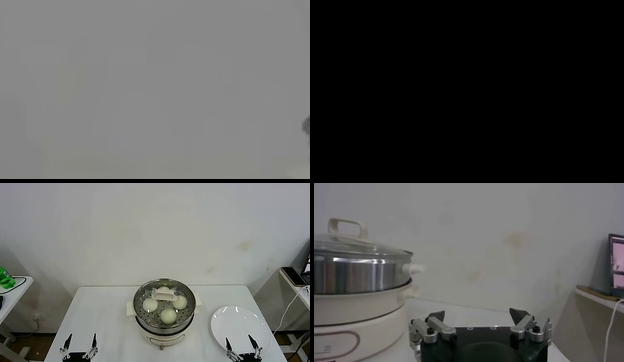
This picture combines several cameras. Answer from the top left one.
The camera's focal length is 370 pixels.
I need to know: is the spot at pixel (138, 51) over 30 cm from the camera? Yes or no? yes
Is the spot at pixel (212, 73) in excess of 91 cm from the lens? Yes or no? no
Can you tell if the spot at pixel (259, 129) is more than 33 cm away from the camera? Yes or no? yes
